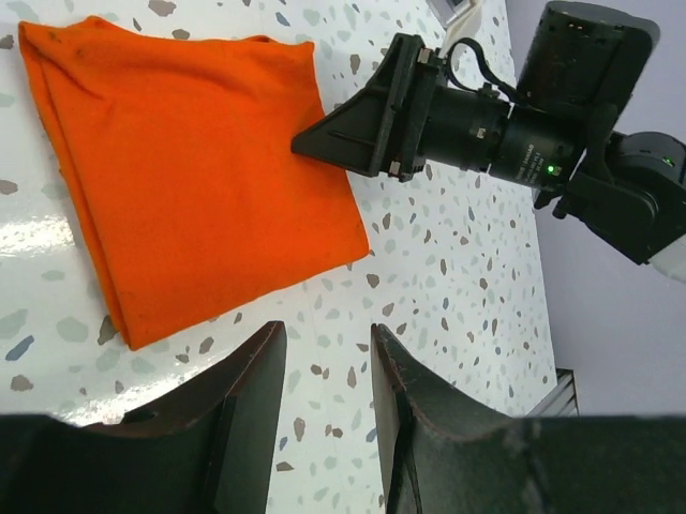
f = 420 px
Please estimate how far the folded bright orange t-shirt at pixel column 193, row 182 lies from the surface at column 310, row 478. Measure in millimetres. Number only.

269

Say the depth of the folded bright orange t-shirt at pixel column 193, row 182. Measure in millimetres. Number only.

299

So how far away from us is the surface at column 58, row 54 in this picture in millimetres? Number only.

246

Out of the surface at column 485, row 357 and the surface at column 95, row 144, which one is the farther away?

surface at column 485, row 357

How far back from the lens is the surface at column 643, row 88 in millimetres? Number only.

621

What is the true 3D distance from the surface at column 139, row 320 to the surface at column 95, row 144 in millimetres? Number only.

116

